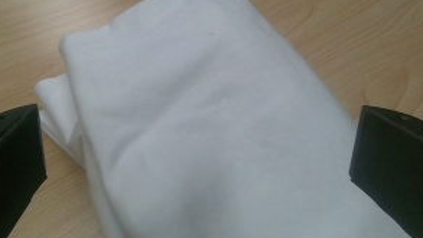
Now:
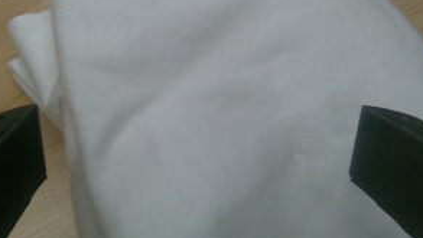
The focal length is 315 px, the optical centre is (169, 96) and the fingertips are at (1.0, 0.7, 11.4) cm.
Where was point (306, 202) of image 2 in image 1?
[243, 191]
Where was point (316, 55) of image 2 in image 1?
[247, 97]
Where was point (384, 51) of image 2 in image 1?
[291, 91]
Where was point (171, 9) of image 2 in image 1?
[151, 72]
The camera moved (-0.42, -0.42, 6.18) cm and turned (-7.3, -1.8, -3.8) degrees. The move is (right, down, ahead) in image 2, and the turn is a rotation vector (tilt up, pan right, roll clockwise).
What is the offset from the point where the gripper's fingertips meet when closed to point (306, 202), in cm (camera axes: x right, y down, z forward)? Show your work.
Match in image 1: (243, 191)
Lens distortion: small
With the camera's turn undone = (243, 191) rotated by (7.3, 1.8, 3.8) degrees = (246, 154)
Parallax in x = 246 - 306 = -60 px
Pixels from centre = 246 - 169 = 77 px
Depth = (focal length · move right - pixels from centre · move ahead) / parallax = (315 · (-0.42) - 77 · 6.18) / (-60) = (-132.3 - 475.86) / (-60) = -608.16 / (-60) = 10.1 cm
Right of the camera = (x - centre x) · depth / focal length = (306 - 169) · 10.1 / 315 = 4.4 cm
Down from the camera = (y - centre y) · depth / focal length = (202 - 96) · 10.1 / 315 = 3.4 cm
From the fingertips = (right, down, depth) - fingertips = (4.4, 3.4, 10.1) - (1.0, 0.7, 11.4) = (3.4, 2.7, -1.3) cm
Would closing now pinch that exact spot? no
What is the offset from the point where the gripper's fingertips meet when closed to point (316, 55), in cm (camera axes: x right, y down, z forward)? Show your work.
Match in image 1: (247, 97)
Lens distortion: small
With the camera's turn undone = (247, 97) rotated by (7.3, 1.8, 3.8) degrees = (259, 62)
Parallax in x = 259 - 316 = -57 px
Pixels from centre = 259 - 169 = 90 px
Depth = (focal length · move right - pixels from centre · move ahead) / parallax = (315 · (-0.42) - 90 · 6.18) / (-57) = (-132.3 - 556.2) / (-57) = -688.5 / (-57) = 12.1 cm
Right of the camera = (x - centre x) · depth / focal length = (316 - 169) · 12.1 / 315 = 5.6 cm
Down from the camera = (y - centre y) · depth / focal length = (55 - 96) · 12.1 / 315 = -1.6 cm
From the fingertips = (right, down, depth) - fingertips = (5.6, -1.6, 12.1) - (1.0, 0.7, 11.4) = (4.6, -2.3, 0.7) cm
Would closing now pinch that exact spot? no
